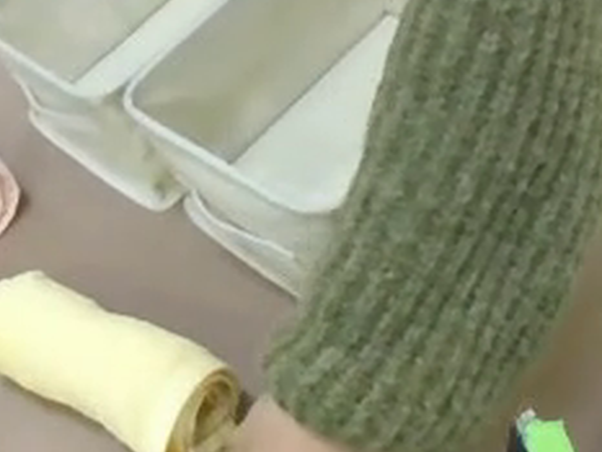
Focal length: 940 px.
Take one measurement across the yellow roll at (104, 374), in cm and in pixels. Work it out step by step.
Actual size ~ 7.5 cm
Edges: (81, 412), (139, 320)
Apparent size = sqrt((139 - 81)**2 + (412 - 320)**2) = 109 px
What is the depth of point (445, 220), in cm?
40.7
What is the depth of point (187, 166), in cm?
65.6
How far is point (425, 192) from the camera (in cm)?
40.8
